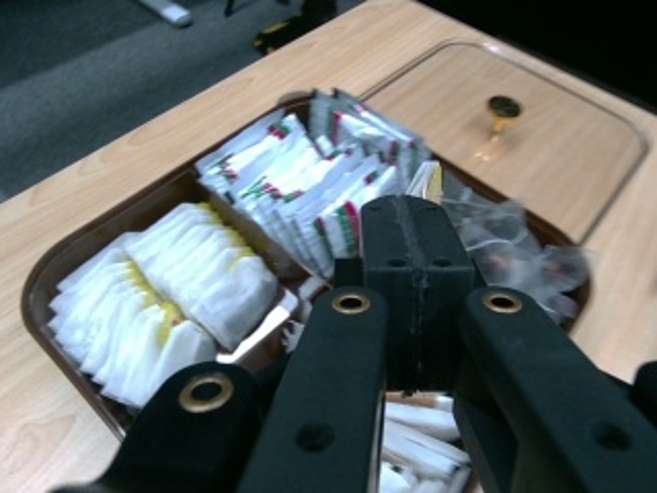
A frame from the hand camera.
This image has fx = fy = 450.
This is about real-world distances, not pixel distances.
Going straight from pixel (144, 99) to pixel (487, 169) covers 57.6 inches.
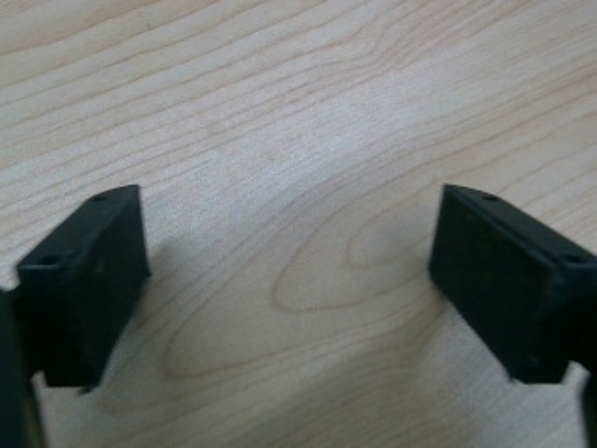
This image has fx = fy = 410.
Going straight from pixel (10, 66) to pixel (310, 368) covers 5.1 inches.
